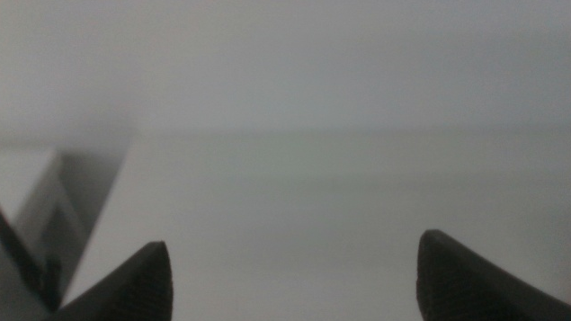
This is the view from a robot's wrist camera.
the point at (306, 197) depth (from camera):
51.7 centimetres
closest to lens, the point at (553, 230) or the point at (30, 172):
the point at (553, 230)
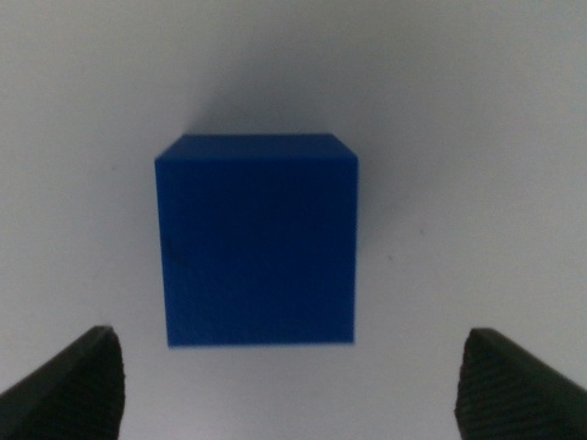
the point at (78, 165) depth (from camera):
17.3 centimetres
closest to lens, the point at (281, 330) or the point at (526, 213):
the point at (281, 330)
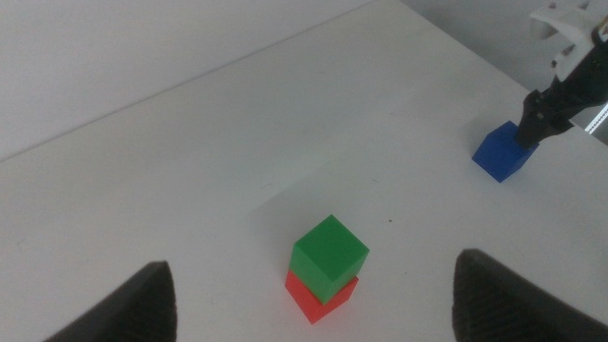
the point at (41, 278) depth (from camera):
47.5 centimetres
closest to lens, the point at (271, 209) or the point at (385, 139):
the point at (271, 209)
